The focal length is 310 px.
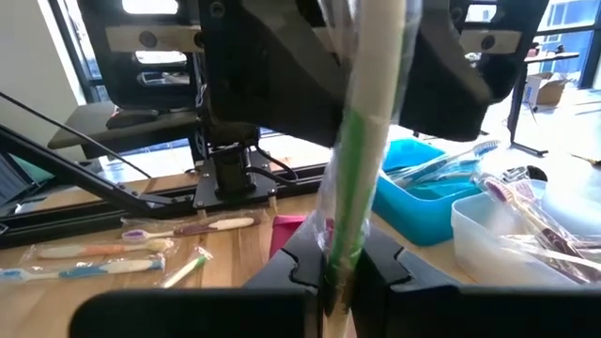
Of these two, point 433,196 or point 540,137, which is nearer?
point 433,196

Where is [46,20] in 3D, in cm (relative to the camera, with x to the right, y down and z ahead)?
(-223.1, -127.2, 258.7)

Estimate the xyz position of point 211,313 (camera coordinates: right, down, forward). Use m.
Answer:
(-0.011, 0.016, 0.034)

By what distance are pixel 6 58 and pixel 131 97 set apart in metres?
3.585

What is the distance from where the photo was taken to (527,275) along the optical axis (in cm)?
24.0

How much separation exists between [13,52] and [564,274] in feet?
12.194

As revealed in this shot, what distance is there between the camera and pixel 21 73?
2.628m

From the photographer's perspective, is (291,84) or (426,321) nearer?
(426,321)

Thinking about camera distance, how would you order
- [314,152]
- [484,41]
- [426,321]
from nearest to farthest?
[426,321]
[484,41]
[314,152]

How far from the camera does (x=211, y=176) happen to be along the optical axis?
523 mm

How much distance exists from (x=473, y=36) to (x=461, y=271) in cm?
25.5

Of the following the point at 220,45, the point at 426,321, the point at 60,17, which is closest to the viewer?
the point at 426,321

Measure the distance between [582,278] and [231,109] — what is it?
0.899 ft

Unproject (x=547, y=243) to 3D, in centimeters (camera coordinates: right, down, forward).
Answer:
(21.0, 6.6, 26.3)

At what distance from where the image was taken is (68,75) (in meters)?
2.762

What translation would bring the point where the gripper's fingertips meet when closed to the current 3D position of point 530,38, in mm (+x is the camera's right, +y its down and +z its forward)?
(88, -75, 23)

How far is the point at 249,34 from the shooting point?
88 millimetres

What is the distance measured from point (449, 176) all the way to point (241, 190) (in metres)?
0.295

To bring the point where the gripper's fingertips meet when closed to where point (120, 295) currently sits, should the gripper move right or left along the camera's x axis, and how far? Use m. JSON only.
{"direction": "left", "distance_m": 0.031}

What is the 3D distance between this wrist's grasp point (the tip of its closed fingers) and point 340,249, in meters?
0.038

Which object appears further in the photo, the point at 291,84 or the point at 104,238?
the point at 104,238

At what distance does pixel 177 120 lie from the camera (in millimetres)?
788

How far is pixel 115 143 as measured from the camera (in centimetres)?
72.2

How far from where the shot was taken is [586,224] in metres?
0.278

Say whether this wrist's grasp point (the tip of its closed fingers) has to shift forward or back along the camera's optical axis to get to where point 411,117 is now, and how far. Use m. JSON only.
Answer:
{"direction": "back", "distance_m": 0.030}

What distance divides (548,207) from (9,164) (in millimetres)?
3448

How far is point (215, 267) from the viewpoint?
13.72 inches
